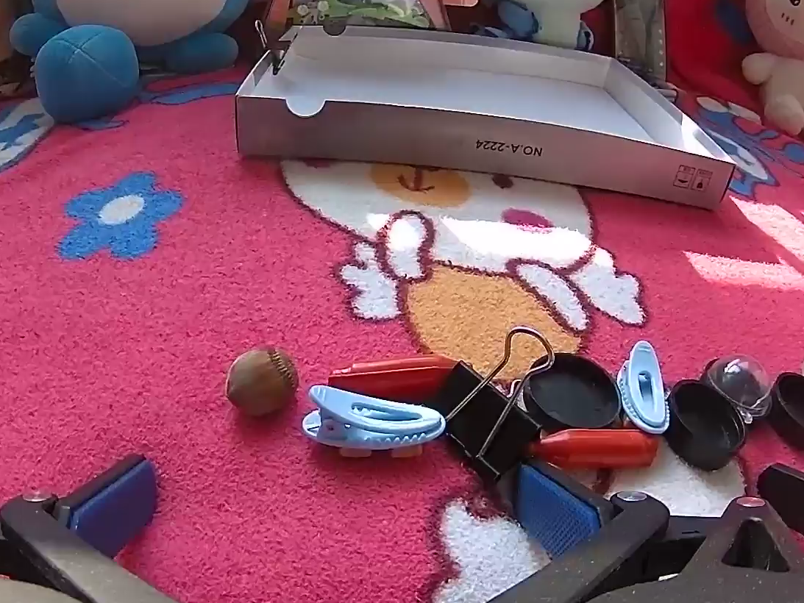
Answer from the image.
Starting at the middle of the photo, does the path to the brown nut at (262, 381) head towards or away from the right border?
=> Away from
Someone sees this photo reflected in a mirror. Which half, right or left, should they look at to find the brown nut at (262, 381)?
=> Right
